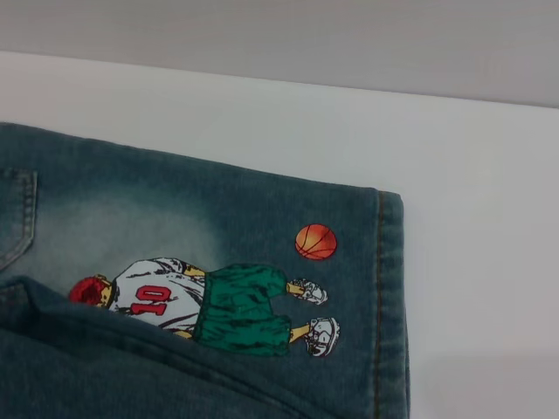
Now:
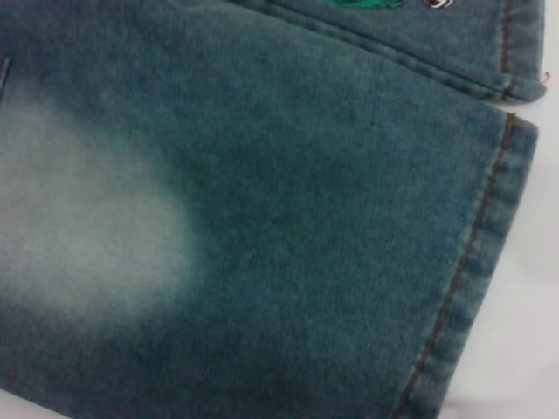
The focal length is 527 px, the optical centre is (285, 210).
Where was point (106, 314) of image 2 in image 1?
out of view
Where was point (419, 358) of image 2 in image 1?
out of view
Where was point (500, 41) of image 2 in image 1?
[372, 394]
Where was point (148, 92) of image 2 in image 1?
out of view
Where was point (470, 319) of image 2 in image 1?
out of view
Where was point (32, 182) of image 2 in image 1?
out of view
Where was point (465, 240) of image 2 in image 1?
out of view
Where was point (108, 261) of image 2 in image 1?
out of view
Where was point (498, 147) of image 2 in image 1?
out of view
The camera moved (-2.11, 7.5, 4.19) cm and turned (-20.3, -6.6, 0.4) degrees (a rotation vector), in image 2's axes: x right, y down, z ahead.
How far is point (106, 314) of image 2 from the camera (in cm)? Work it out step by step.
Same point in image 1: out of view, so can't triangulate
Estimated depth ≈ 23.4 cm
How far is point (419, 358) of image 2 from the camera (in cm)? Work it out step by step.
Same point in image 1: out of view, so can't triangulate
Estimated depth ≈ 21.9 cm
